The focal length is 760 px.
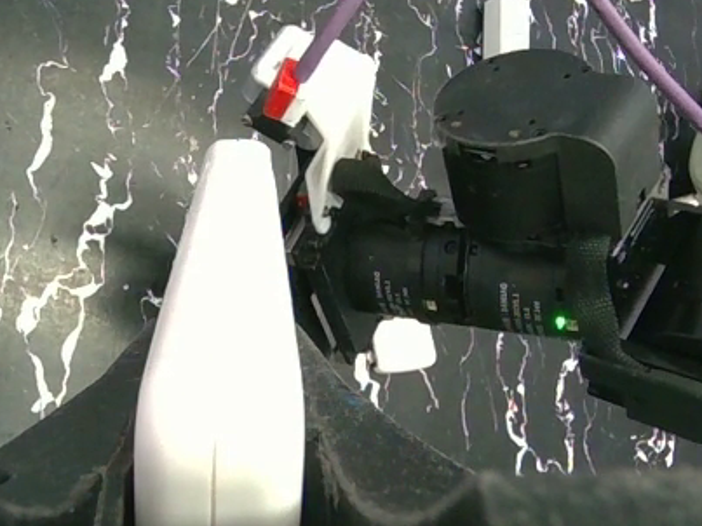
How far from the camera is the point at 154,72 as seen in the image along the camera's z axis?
456mm

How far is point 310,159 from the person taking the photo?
318 mm

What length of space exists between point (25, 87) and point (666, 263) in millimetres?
338

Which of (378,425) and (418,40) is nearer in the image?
(378,425)

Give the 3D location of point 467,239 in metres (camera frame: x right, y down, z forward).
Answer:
(0.048, -0.010, 0.330)

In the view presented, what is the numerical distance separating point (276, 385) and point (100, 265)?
1.186 ft

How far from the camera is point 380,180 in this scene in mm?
349

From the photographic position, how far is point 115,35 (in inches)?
17.52

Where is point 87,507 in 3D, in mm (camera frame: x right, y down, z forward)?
(-25, 23, 68)

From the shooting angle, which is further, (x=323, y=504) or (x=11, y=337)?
(x=11, y=337)

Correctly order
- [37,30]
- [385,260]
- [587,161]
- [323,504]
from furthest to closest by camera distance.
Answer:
[37,30], [385,260], [587,161], [323,504]

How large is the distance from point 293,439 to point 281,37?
26.3cm

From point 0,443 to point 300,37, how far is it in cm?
25.8

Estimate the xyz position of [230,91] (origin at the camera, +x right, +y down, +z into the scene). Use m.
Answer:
(-0.079, -0.112, 0.484)

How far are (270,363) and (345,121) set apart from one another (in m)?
0.234

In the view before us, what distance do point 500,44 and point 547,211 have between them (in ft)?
1.159

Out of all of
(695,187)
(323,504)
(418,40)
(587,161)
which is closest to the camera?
(323,504)

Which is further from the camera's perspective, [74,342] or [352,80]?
[74,342]

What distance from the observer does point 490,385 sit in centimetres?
57.0

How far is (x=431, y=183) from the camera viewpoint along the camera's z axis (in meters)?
0.568

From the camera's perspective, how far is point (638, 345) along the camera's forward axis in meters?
0.293

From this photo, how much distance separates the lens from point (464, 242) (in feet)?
1.084

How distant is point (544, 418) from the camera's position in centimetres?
59.5
